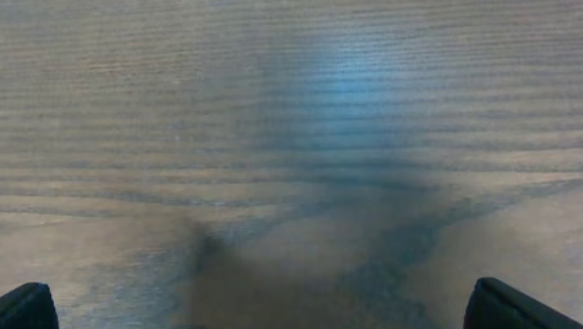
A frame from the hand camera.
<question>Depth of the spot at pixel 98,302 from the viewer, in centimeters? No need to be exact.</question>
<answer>17</answer>
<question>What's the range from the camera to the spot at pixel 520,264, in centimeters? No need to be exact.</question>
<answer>18</answer>
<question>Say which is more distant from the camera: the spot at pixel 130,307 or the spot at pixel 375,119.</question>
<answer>spot at pixel 375,119</answer>
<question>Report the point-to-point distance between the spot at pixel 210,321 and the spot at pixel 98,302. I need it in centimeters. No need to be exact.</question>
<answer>5</answer>
